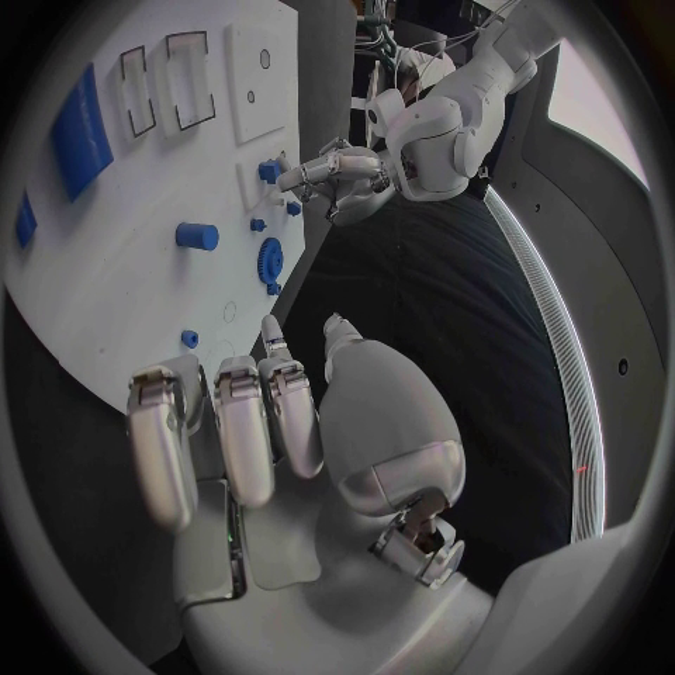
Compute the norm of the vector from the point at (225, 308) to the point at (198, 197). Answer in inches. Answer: It's about 4.5 inches.
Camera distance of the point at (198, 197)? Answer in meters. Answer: The camera is 0.131 meters from the point at (198, 197).
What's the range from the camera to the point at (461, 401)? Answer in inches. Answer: Looks like 26.3 inches.
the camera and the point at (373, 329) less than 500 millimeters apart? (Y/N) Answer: N
